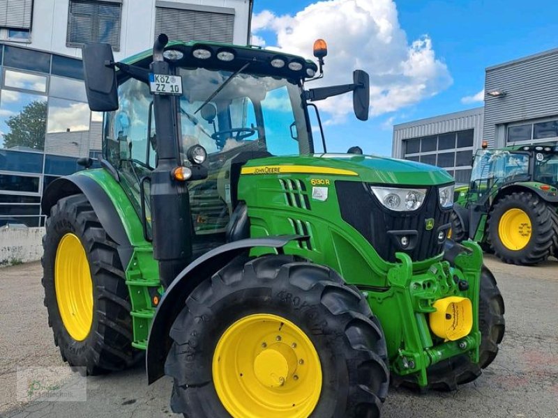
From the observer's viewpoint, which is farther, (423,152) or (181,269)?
(423,152)

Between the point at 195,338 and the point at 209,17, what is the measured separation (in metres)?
17.5

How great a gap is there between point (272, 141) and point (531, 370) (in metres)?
2.74

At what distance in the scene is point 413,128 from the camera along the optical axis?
74.2 feet

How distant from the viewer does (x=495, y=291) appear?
355cm

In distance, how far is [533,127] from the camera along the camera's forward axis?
17219mm

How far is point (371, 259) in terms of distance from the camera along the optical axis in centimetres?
284

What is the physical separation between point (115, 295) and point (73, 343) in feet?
2.30

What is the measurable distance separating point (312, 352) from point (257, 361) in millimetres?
341

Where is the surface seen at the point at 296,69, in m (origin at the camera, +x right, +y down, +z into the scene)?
(0.13, -1.05, 3.75)

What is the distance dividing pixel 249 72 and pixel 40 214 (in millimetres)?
11322

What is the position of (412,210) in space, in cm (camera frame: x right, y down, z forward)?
(79, 1, 295)

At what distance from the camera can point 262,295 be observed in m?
2.55

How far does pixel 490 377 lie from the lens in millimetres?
3764

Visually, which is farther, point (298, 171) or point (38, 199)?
point (38, 199)

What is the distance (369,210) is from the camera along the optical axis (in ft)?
9.38

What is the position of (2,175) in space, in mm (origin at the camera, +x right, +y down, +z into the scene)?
(-6904, -845, 12461)

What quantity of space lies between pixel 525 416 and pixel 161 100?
3017mm

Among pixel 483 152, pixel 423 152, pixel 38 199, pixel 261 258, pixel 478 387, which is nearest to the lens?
pixel 261 258

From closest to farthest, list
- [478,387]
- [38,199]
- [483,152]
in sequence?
1. [478,387]
2. [483,152]
3. [38,199]

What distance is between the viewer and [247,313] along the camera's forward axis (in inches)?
103

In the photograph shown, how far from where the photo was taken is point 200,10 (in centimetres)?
1811

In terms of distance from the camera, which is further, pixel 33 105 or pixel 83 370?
pixel 33 105
